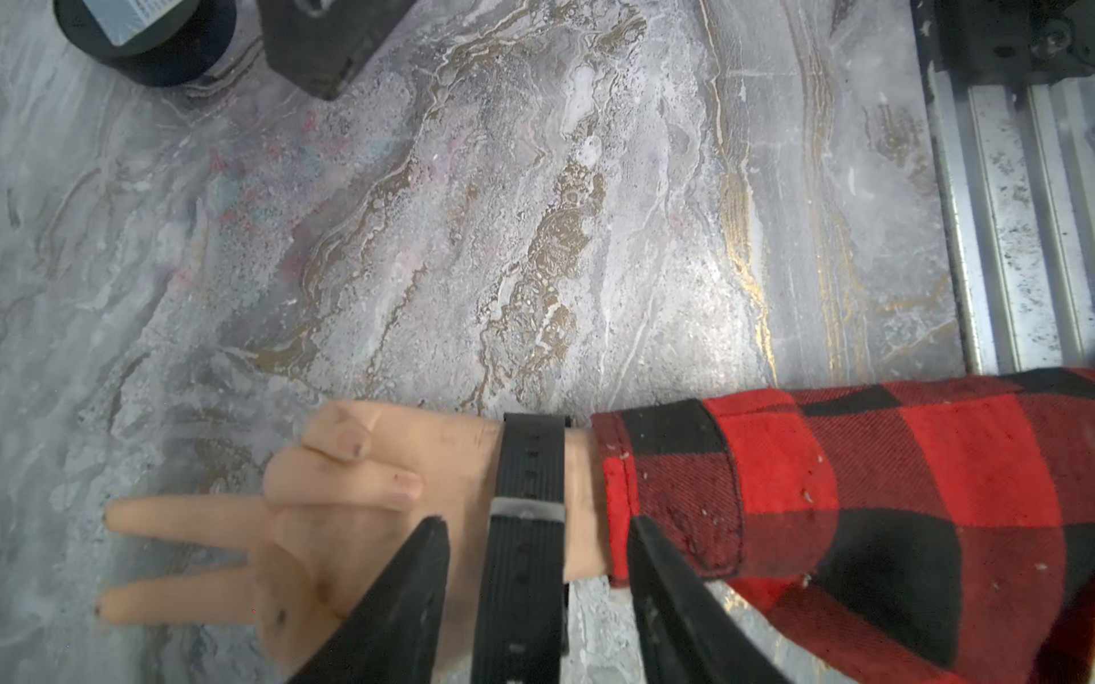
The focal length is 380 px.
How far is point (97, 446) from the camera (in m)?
0.184
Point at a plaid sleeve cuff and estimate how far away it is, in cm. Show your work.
Position in the image: (667, 464)
Edge pixels: (607, 500), (736, 485)
Span in the image = sqrt((736 - 607)**2 + (500 - 485)**2) = 130 px
Physical span ~ 4.0 cm
Depth = focal length * physical span / span in the image = 380 * 4.0 / 130 = 11.7 cm
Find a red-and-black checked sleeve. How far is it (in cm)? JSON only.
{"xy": [891, 511], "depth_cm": 11.9}
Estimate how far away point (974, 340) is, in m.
0.180
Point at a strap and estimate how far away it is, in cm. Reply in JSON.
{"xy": [519, 625], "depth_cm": 9.5}
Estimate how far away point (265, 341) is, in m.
0.189
